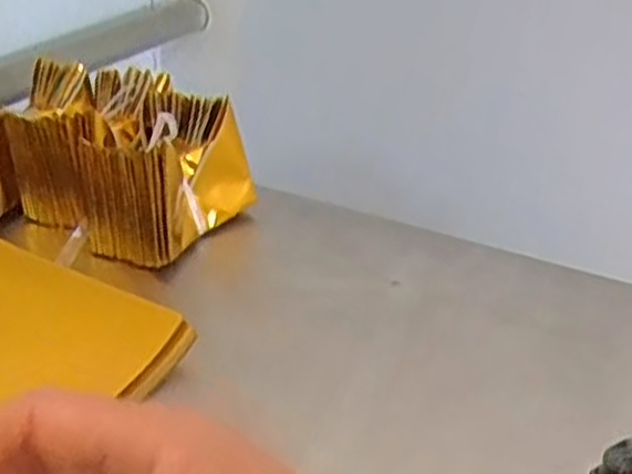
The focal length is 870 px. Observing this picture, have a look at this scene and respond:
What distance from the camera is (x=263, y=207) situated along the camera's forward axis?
0.591 meters

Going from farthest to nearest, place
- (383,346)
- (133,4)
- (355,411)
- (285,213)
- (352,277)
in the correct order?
(133,4)
(285,213)
(352,277)
(383,346)
(355,411)

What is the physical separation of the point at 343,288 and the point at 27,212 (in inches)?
8.50

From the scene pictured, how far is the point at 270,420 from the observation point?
413mm

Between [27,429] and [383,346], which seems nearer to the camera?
[27,429]

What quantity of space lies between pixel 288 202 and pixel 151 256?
121 millimetres

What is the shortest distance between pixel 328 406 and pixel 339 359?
36 mm

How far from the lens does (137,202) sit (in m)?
0.497

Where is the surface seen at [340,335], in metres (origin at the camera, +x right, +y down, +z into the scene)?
(0.013, 0.053, 0.468)

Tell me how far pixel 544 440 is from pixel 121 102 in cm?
35.7

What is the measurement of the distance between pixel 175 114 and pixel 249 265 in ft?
0.362

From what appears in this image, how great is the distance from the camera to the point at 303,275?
0.522 meters

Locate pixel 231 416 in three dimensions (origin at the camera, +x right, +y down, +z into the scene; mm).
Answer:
(-41, 87, 418)

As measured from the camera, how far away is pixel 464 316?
0.481 metres

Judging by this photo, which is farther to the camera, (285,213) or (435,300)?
(285,213)

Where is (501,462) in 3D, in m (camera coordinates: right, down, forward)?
(0.084, 0.102, 0.394)

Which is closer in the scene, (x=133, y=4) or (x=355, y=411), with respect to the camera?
(x=355, y=411)

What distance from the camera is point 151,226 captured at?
50.3 centimetres

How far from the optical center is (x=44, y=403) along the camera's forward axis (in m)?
0.252

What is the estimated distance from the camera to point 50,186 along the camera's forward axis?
54.7 centimetres

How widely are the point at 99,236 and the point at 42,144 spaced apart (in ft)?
0.222

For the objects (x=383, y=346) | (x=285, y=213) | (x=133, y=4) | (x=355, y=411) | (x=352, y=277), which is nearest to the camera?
(x=355, y=411)

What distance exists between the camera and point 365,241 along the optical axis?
551mm
